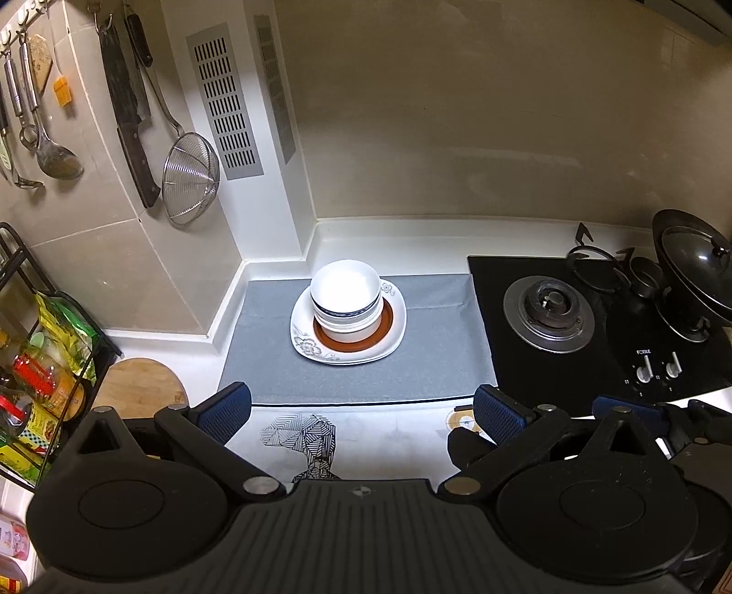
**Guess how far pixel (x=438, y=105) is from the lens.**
The depth is 59.8cm.

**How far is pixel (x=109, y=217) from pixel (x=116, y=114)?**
They're about 16.4cm apart.

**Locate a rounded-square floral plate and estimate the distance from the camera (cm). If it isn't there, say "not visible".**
(x=311, y=345), 60.7cm

